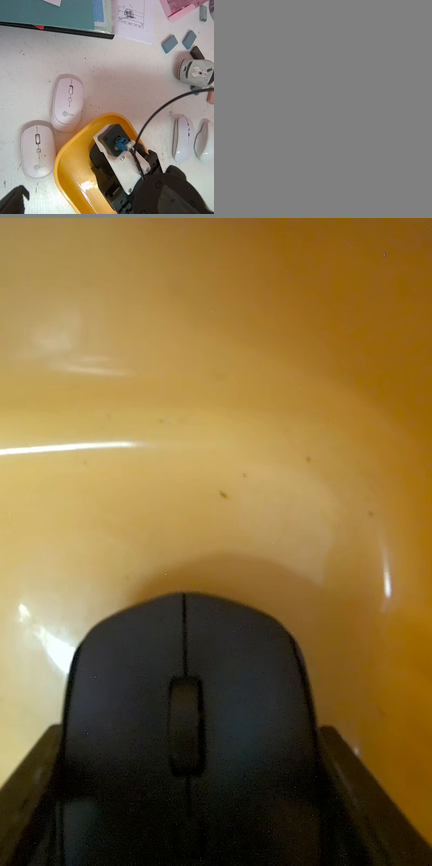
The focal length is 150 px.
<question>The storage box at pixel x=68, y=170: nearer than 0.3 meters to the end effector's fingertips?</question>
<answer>yes</answer>
